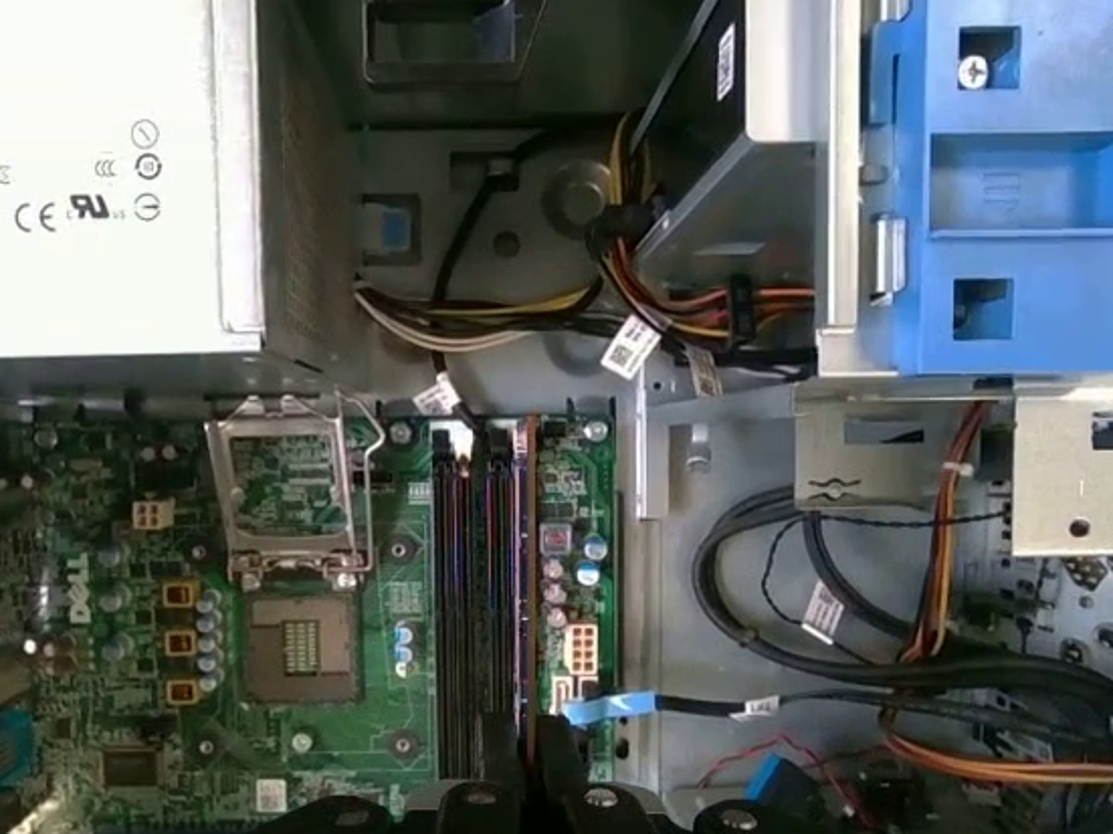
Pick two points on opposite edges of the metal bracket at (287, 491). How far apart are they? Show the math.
True size ≈ 5.4 cm
Edges: (217, 491), (370, 491)
Size in pixels = 370 - 217 = 153 px
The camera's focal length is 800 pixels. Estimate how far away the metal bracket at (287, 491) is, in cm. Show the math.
Depth = focal length * true size / size in pixels = 800 * 5.4 / 153 = 28.2 cm
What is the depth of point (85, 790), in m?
0.30
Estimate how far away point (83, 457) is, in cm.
29.5
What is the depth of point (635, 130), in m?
0.26
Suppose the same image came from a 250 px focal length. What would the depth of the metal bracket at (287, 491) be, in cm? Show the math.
Depth = focal length * true size / size in pixels = 250 * 5.4 / 153 = 8.8 cm
